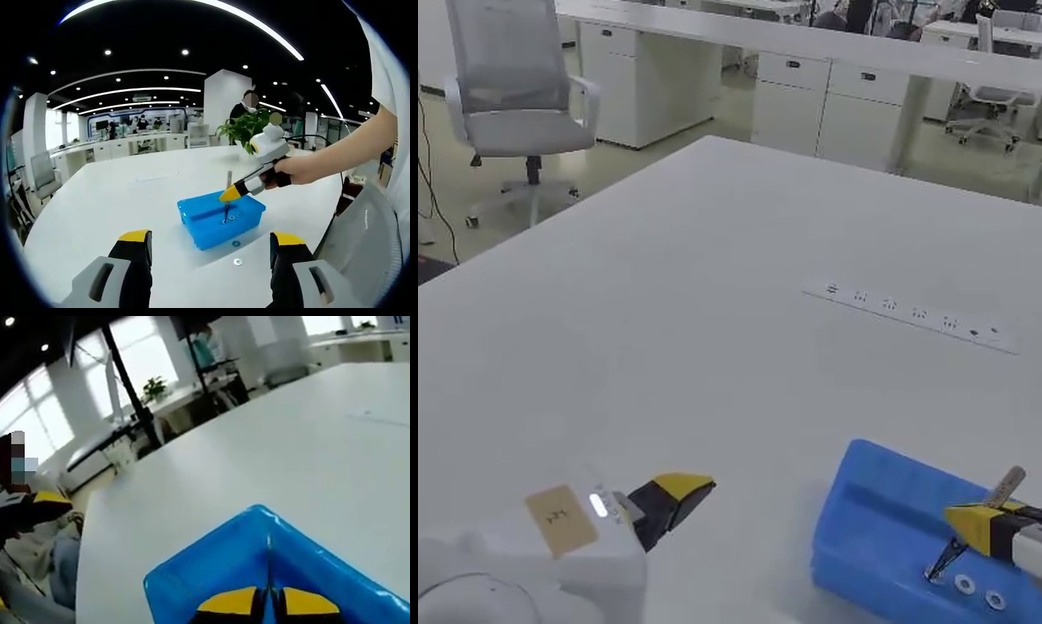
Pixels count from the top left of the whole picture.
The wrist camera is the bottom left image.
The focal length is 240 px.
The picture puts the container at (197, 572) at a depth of 19 cm.
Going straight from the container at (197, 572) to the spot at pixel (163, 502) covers 22 cm.
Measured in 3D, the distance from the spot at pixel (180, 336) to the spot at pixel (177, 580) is 205 cm.
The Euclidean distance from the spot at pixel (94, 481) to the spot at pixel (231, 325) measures 382 cm.
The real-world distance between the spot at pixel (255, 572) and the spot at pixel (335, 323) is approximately 617 cm.
